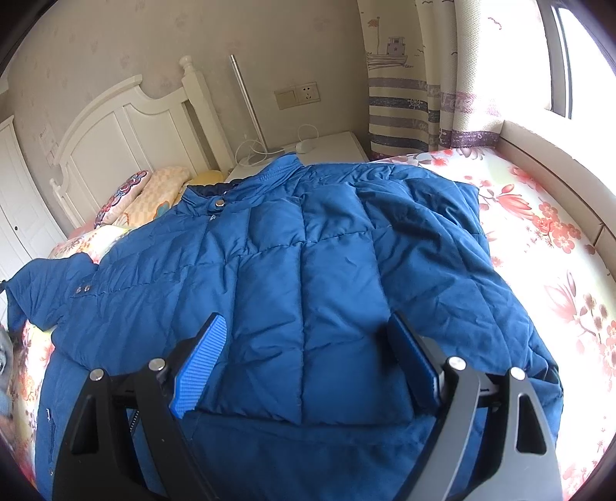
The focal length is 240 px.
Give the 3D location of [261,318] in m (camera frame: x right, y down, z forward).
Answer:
(-0.026, 0.036, 0.129)

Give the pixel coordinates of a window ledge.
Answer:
(558, 154)

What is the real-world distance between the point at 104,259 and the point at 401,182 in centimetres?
42.2

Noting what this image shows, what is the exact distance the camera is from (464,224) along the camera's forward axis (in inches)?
5.66

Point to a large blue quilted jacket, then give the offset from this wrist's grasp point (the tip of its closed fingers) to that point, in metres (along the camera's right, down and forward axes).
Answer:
(308,270), offset (0.000, -0.027, 0.014)

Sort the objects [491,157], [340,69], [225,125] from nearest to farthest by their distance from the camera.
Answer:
1. [491,157]
2. [340,69]
3. [225,125]

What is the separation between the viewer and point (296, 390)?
0.313ft

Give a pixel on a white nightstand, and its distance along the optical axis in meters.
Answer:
[327, 150], 0.755 meters

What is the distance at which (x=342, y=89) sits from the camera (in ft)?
2.463

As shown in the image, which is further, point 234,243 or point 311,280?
point 234,243

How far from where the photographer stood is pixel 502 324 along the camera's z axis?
3.20 inches

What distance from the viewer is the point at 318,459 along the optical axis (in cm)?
7.5

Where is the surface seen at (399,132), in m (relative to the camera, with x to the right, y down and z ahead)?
(0.251, -0.335, 0.561)

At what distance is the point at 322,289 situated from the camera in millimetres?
132

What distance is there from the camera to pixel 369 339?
0.108 m

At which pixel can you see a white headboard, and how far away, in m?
(127, 131), 0.803 m

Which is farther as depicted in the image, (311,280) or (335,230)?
(335,230)

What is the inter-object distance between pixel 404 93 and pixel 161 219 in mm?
618

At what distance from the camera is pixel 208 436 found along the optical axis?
90mm

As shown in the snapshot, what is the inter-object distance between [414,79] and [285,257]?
59.6cm

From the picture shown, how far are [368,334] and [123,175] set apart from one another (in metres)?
1.418

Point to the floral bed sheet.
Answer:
[558,251]
